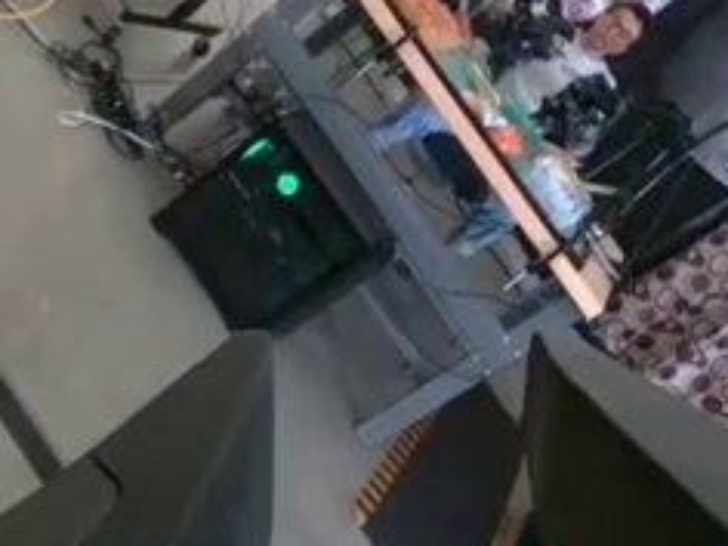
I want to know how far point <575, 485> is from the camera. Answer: Around 9.0cm
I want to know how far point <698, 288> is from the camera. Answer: Around 333.4cm
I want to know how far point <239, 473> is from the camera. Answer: Around 8.2cm
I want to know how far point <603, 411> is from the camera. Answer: Around 8.6cm
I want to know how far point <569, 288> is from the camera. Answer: Around 258.9cm
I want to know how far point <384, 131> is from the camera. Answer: Around 287.4cm
